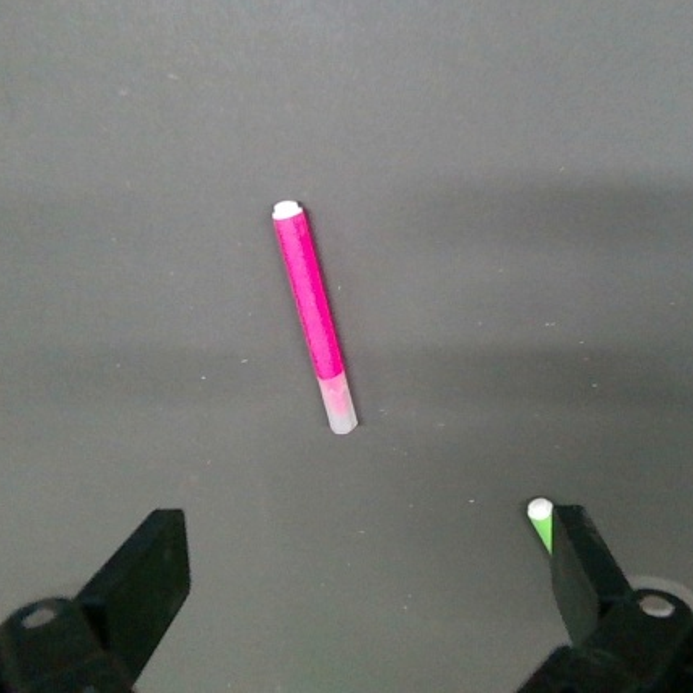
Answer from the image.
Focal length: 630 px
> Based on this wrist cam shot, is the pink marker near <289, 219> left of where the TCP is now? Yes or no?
Yes.
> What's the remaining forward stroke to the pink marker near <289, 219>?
15.5 centimeters.
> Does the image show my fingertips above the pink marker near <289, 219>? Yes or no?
No.
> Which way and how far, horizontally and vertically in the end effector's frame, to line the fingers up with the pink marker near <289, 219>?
5.0 centimeters left and 9.4 centimeters up.
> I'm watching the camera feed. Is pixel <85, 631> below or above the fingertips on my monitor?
Below.
